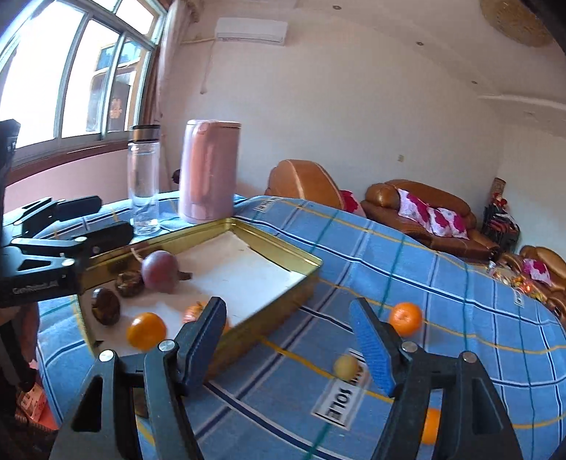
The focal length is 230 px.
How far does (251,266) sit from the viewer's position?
33.6 centimetres

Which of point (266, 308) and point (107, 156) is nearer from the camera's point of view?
point (266, 308)

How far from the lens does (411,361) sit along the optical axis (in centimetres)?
6.4

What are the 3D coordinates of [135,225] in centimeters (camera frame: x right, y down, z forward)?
(-29.7, -1.3, 38.1)

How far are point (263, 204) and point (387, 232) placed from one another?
28.6 cm

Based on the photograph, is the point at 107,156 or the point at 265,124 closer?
the point at 107,156

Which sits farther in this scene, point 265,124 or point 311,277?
point 265,124

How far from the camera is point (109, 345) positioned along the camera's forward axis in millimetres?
153

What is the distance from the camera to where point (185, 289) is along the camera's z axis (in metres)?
0.26

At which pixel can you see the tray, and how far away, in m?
[280, 243], 0.342 m

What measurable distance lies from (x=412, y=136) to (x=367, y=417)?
315.5 centimetres

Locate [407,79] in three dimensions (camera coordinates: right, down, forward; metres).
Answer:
(1.616, -2.009, 2.120)

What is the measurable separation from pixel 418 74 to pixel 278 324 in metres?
3.43

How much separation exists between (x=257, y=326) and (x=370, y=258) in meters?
0.27

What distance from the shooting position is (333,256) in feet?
1.31

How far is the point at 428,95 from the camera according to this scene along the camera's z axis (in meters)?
2.20

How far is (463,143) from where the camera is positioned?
2.46 meters

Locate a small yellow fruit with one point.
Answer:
(345, 365)

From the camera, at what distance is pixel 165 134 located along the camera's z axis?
2.16 m
